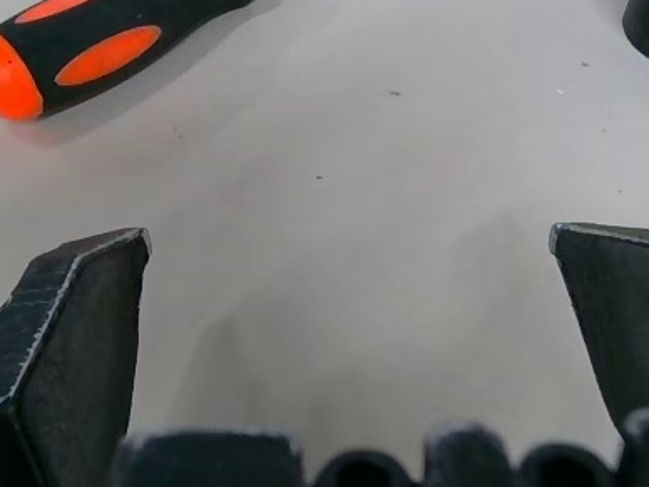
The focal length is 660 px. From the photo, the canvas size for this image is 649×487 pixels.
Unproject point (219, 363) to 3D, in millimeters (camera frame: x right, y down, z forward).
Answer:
(-20, 23, 124)

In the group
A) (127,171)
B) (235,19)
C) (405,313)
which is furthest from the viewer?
(235,19)

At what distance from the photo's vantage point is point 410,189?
15.8 centimetres

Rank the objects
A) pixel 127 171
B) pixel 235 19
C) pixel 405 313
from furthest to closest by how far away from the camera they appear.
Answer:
pixel 235 19 > pixel 127 171 > pixel 405 313

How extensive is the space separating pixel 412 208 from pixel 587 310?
64 millimetres

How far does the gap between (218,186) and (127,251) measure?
69mm

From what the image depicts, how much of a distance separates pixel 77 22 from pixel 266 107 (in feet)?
0.174

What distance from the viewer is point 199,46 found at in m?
0.199

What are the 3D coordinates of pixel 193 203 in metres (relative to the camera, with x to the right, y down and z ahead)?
(-0.031, -0.010, 0.156)

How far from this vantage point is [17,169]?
16.4cm

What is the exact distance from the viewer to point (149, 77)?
0.619ft

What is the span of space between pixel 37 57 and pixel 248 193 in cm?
6.2

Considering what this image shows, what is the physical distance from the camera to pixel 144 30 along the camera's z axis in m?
0.176

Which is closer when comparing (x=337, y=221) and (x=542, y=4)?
(x=337, y=221)

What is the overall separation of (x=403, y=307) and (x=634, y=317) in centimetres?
5.6

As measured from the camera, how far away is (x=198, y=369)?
0.123 metres

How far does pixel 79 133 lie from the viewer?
0.173 metres

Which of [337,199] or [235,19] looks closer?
[337,199]

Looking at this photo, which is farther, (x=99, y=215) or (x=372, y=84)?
(x=372, y=84)

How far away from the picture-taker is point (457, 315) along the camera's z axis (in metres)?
0.130

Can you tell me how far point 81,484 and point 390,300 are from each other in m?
0.078

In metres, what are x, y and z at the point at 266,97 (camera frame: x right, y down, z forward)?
(-0.016, -0.041, 0.183)

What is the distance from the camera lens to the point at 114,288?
8.5 cm
